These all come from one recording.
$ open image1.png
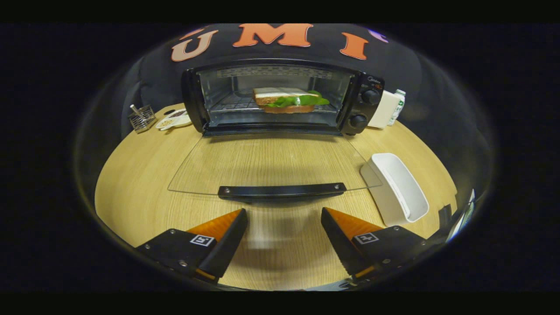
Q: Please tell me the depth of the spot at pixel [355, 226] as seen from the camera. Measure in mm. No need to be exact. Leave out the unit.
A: 96
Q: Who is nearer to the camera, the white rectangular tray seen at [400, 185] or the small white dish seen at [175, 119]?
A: white rectangular tray
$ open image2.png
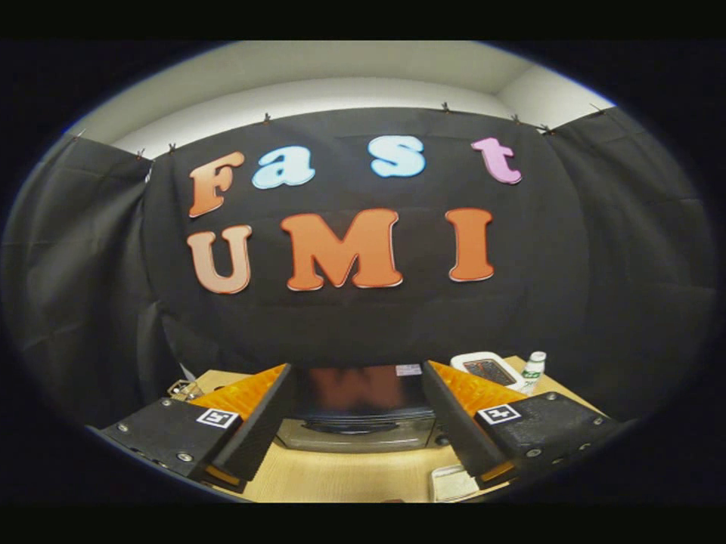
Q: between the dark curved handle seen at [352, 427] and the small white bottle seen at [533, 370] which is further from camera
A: small white bottle
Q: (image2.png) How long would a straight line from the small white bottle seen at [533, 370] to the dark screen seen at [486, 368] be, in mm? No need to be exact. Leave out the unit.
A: 127
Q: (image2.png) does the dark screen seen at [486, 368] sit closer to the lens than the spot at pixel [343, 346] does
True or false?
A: True
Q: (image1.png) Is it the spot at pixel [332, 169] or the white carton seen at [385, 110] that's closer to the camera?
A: spot at pixel [332, 169]
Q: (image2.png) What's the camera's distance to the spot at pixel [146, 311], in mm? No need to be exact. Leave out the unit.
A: 798
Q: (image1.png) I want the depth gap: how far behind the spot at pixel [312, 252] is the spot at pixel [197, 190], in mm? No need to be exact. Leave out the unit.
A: 56
